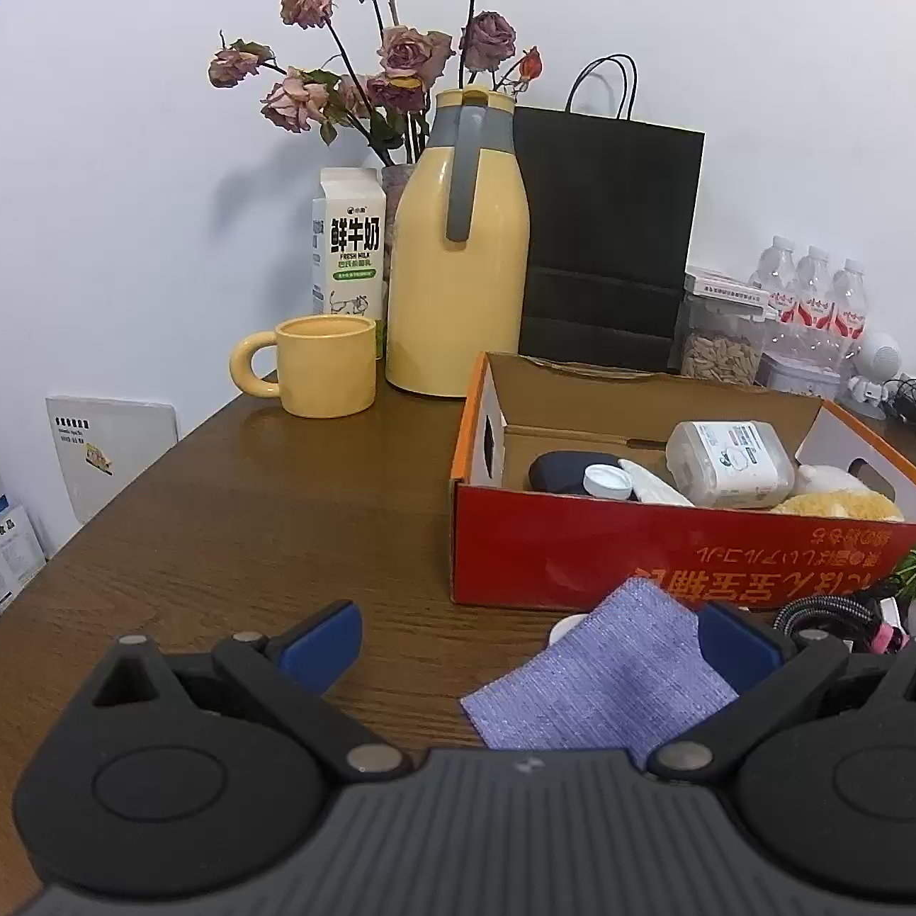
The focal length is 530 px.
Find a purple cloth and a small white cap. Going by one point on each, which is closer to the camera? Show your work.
Purple cloth: at (626, 679), depth ≈ 19.5 cm
Small white cap: at (603, 481), depth ≈ 30.7 cm
Compare the depths: 19.5 < 30.7
Closer to the camera: purple cloth
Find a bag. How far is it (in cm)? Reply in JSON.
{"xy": [611, 187], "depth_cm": 55.0}
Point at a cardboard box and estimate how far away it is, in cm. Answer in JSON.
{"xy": [524, 548], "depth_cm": 24.2}
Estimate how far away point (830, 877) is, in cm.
3.5
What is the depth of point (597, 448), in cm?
45.1
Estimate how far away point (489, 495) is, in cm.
22.8
